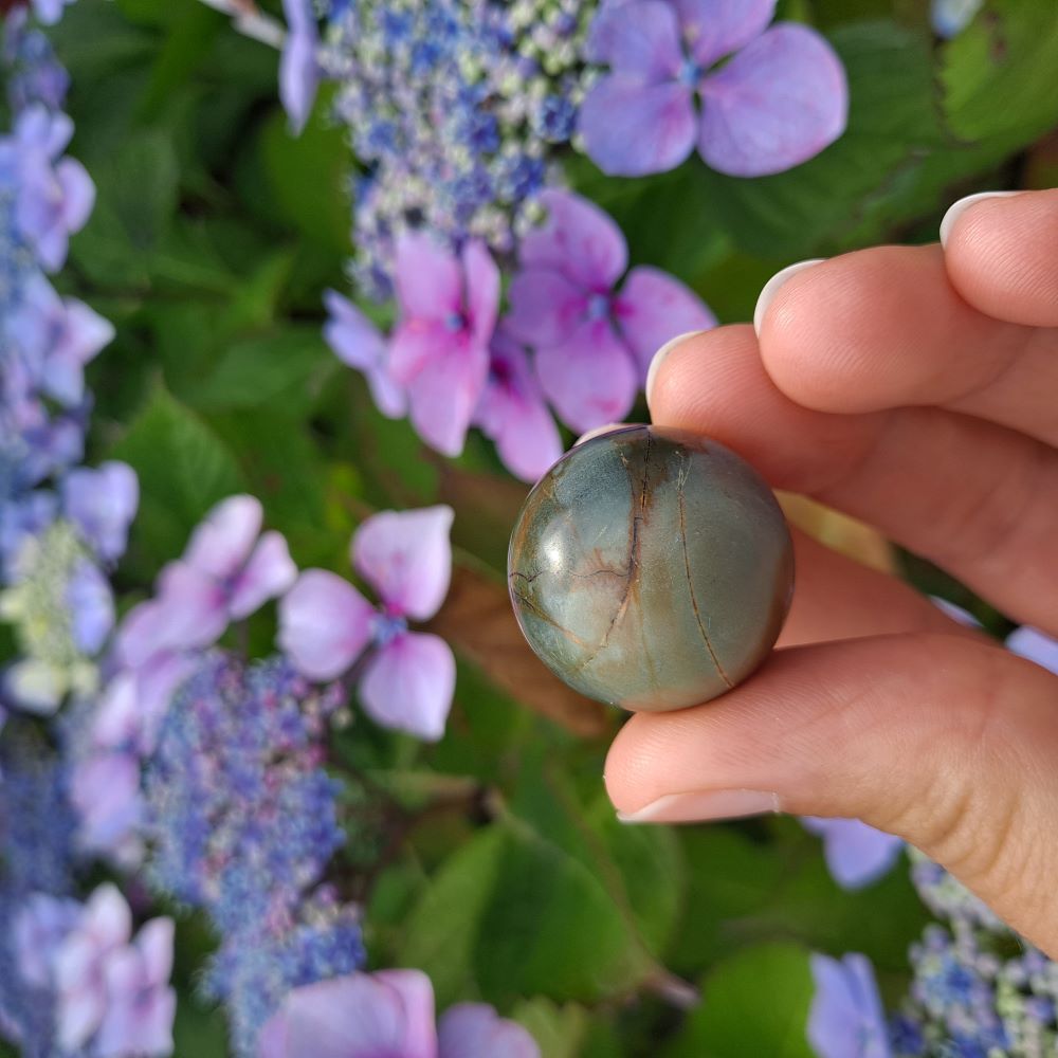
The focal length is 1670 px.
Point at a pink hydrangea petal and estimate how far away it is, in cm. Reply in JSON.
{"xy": [773, 104], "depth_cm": 19.3}
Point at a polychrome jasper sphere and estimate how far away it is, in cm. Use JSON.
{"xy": [651, 568], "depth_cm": 16.3}
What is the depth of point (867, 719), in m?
0.174
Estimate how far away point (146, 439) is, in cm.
26.2
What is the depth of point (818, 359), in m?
0.177
